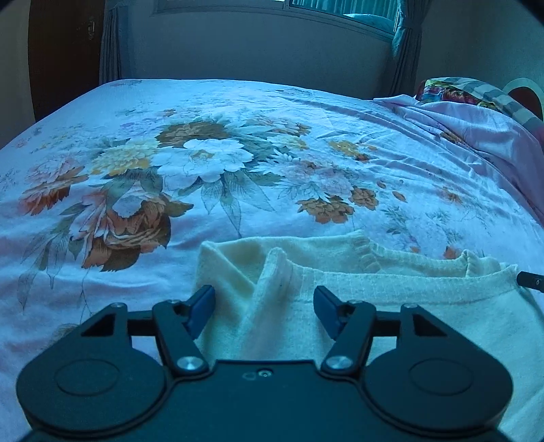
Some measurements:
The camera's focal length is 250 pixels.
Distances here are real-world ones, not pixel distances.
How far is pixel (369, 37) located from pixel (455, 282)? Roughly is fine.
1.74 m

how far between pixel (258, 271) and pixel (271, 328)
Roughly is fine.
0.05 m

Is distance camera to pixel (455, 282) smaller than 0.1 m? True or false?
false

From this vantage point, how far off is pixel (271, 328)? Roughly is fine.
0.14 m

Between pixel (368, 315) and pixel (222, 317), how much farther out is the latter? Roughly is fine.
0.06 m

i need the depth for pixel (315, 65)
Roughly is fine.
1.34 m

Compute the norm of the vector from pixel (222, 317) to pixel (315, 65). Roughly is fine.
1.66 m

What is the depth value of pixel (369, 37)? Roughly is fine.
1.21 m

